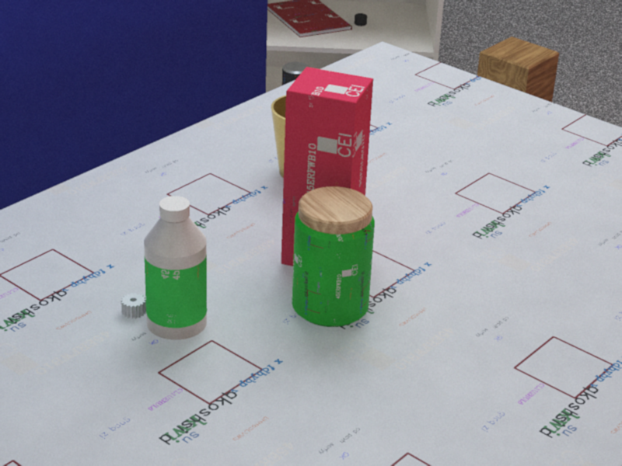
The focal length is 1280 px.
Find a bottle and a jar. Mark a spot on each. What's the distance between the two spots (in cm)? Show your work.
Bottle: pixel (176, 272), depth ~ 128.4 cm
Jar: pixel (333, 256), depth ~ 130.4 cm
Offset in the image plane ~ 15.8 cm
Depth offset = 130.4 - 128.4 = 2.0 cm
Straight-line distance = sqrt(offset in the image plane**2 + depth offset**2) = sqrt(15.8**2 + 2.0**2) = 15.9 cm
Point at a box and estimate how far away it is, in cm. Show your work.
Position in the image: (323, 140)
Edges: (283, 165), (366, 171)
Size in pixels = sqrt((366 - 283)**2 + (171 - 165)**2) = 83 px
Actual size ~ 9.6 cm
Depth = focal length * actual size / size in pixels = 1280 * 9.6 / 83 = 148.0 cm
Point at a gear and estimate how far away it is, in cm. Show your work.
Position in the image: (133, 305)
Edges: (121, 306), (145, 306)
Size in pixels = 145 - 121 = 24 px
Actual size ~ 2.5 cm
Depth = focal length * actual size / size in pixels = 1280 * 2.5 / 24 = 133.3 cm
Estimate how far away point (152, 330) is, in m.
1.33
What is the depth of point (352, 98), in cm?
133.5
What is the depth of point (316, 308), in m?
1.34
